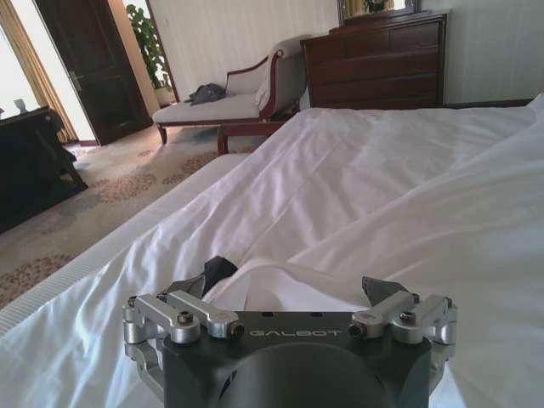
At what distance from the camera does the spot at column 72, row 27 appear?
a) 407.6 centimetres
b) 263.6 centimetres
a) 407.6 centimetres
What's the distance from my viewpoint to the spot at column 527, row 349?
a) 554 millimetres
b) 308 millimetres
b) 308 millimetres
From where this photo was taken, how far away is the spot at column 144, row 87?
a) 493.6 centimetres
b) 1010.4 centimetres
a) 493.6 centimetres
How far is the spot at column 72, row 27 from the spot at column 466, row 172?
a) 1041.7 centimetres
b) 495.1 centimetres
b) 495.1 centimetres
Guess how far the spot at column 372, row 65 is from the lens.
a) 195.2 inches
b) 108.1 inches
b) 108.1 inches
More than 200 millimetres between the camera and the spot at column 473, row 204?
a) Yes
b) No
a) Yes
